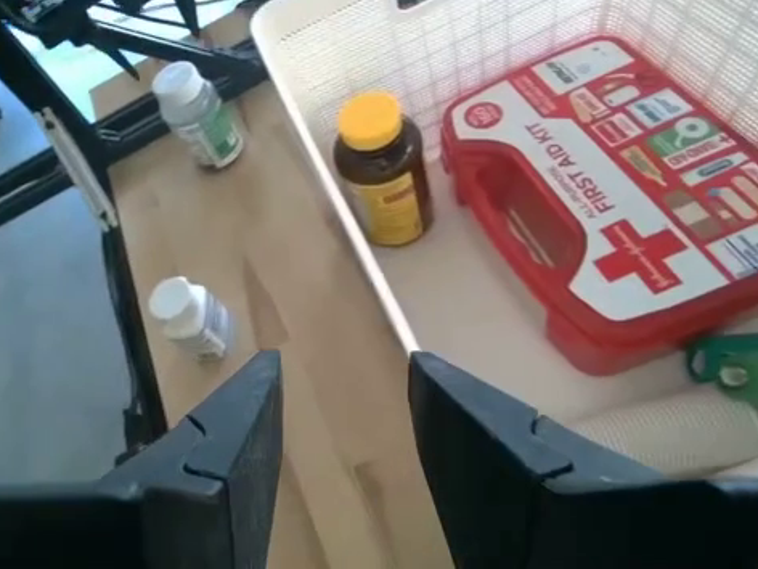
sensor-to-red first-aid case near (615, 182) distance: 14.0 in
object width the yellow cap near (370, 119): 1.9 in
3D dist the yellow cap near (370, 119) to the red first-aid case near (615, 182): 6.9 in
